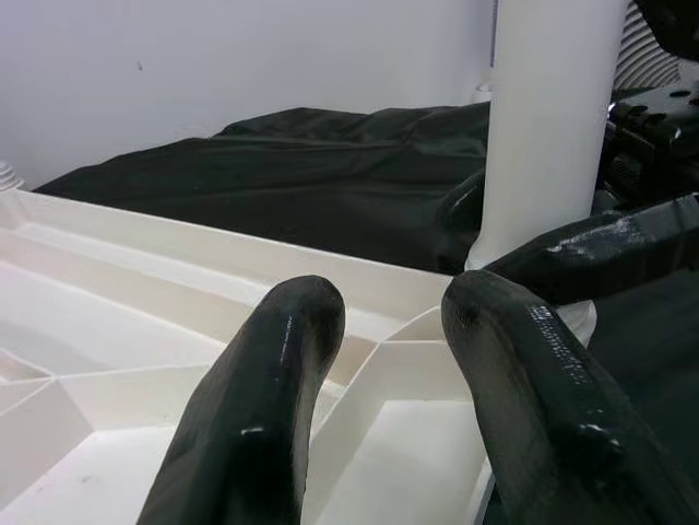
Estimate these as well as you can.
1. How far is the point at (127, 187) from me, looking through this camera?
17.7 inches
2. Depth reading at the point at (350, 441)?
6.4 inches
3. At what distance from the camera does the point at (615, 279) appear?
5.5 inches
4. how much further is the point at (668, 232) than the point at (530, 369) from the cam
2.8 inches
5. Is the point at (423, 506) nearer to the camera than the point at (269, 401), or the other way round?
The point at (269, 401)
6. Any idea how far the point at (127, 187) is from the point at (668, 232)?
17.9 inches
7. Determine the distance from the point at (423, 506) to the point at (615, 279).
3.8 inches
